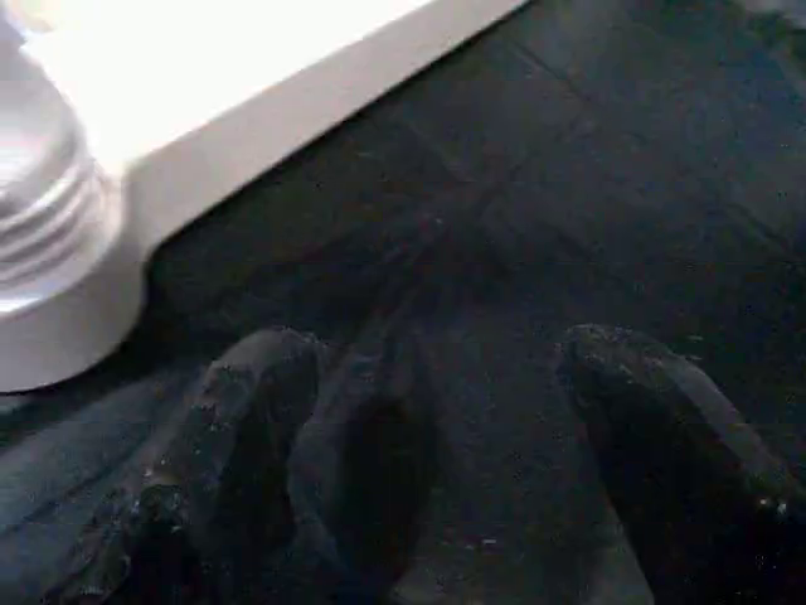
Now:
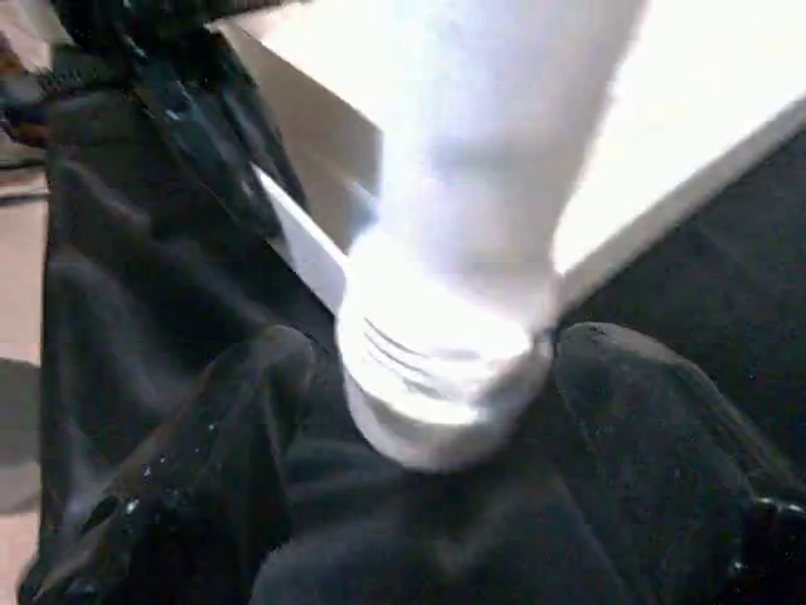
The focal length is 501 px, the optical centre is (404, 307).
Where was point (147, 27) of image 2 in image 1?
out of view
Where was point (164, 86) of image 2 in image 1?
out of view
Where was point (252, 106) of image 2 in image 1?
out of view
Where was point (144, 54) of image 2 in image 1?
out of view
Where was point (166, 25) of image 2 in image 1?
out of view
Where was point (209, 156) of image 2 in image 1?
out of view
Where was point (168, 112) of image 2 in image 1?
out of view
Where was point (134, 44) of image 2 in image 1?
out of view
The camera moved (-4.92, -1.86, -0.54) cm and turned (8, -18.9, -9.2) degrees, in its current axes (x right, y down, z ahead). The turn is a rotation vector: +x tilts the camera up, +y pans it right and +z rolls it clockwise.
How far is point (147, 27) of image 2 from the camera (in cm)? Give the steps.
Same point in image 1: out of view, so can't triangulate
Depth by eye ~ 15.7 cm
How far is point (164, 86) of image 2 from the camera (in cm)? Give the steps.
Same point in image 1: out of view, so can't triangulate
Depth by eye ~ 16.2 cm
